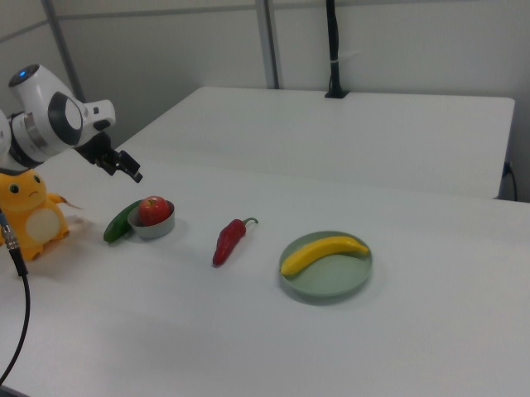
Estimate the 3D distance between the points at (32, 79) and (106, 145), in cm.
22.0
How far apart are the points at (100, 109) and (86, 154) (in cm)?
10.7
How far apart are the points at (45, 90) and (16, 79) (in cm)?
5.8
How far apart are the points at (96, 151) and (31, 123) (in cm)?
19.4
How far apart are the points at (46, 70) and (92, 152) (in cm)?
19.8
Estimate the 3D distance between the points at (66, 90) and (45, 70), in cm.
5.4
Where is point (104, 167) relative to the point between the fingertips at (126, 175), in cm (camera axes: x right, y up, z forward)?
-5.1, 2.0, -0.5
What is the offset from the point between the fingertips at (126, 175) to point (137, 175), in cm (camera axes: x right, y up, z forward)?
3.8, -0.2, -4.6
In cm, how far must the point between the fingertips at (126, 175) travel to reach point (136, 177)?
6.0
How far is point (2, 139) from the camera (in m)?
0.72
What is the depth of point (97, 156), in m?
1.11
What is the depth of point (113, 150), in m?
1.13
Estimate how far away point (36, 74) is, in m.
0.94
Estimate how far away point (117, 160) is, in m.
1.11
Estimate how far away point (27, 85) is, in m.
0.93
